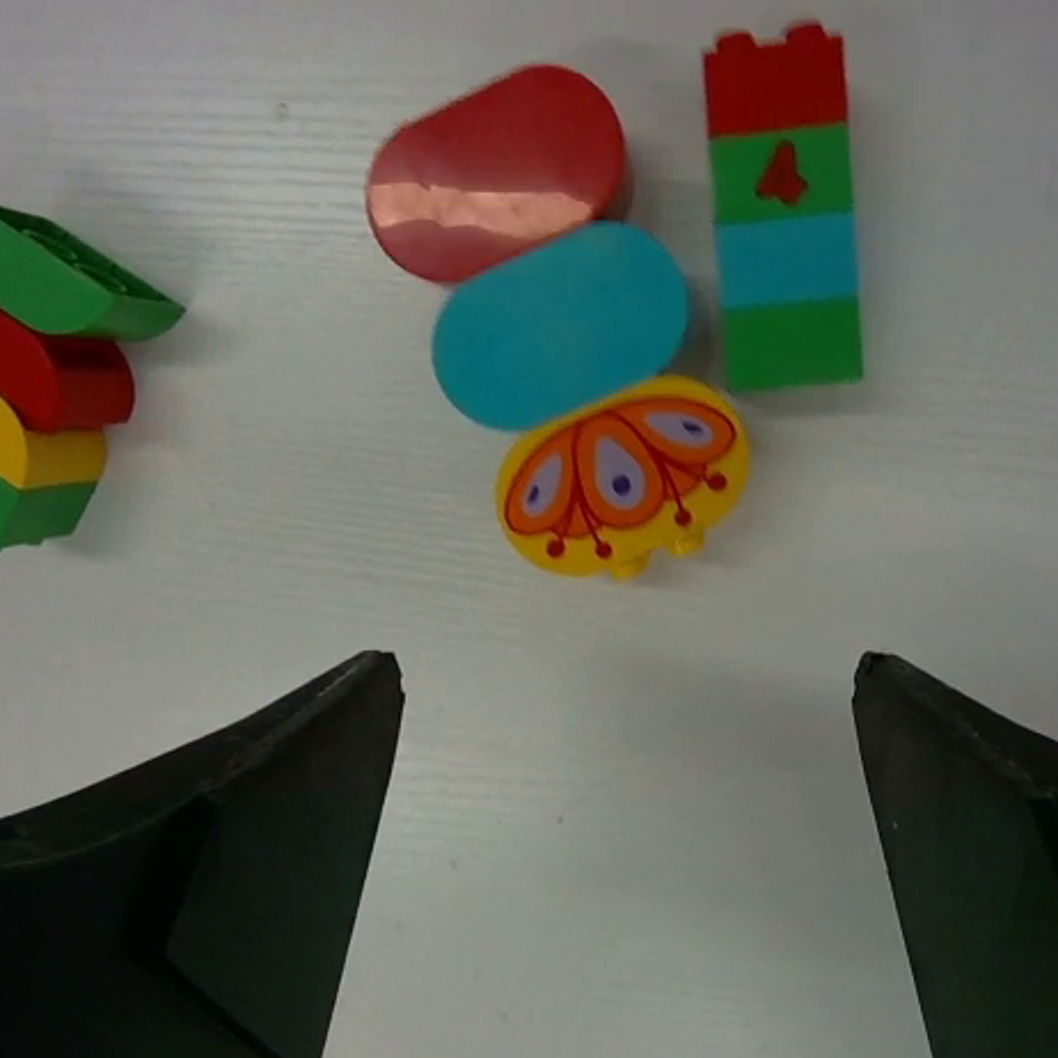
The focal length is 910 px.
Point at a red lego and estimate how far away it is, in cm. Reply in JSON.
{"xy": [779, 85], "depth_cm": 19.8}
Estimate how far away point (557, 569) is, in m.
0.22
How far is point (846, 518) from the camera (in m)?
0.24
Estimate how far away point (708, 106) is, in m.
0.20
